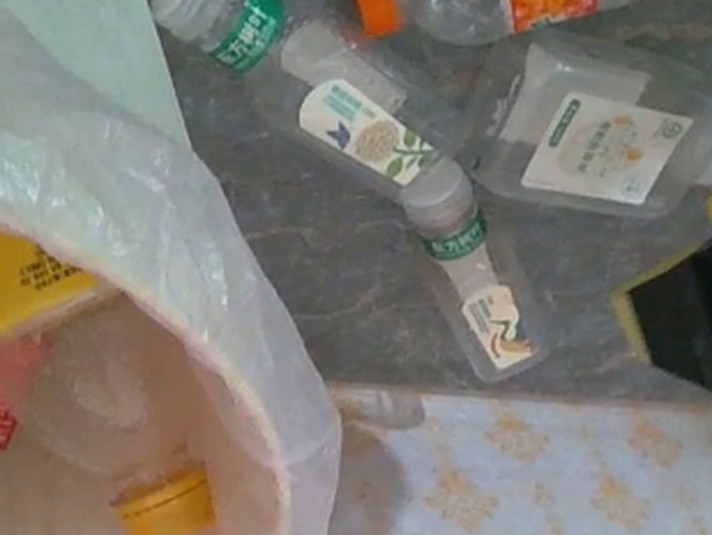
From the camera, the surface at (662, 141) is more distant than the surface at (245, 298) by 31 cm.
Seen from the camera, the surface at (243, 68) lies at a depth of 44 cm.
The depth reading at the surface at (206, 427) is 29 cm.
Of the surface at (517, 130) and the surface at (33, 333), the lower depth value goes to the surface at (33, 333).
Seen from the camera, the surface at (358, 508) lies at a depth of 59 cm.
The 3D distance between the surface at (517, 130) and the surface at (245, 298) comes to 31 cm.
